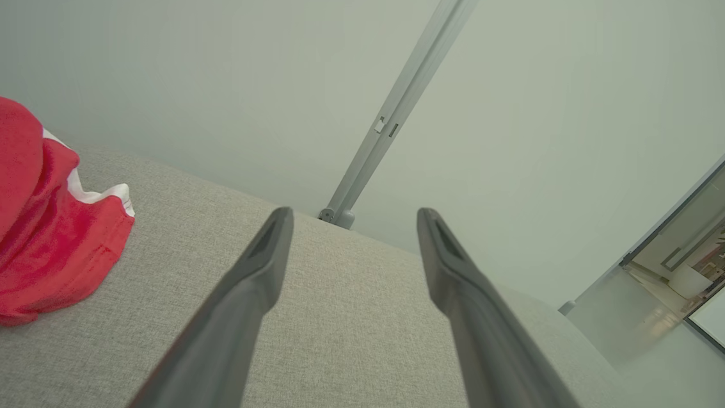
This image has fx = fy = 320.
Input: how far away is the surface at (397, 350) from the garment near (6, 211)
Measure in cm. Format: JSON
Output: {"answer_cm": 32.1}
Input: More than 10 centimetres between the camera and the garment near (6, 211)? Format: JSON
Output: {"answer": true}
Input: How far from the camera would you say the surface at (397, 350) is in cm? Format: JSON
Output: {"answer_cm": 31.5}
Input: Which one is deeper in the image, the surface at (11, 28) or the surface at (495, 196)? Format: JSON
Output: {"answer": "surface at (495, 196)"}
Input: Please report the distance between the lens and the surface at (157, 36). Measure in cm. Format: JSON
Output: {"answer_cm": 53.9}
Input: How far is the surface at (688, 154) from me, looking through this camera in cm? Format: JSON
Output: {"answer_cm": 92.1}
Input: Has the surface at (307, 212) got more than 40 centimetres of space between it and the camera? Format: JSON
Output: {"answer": true}
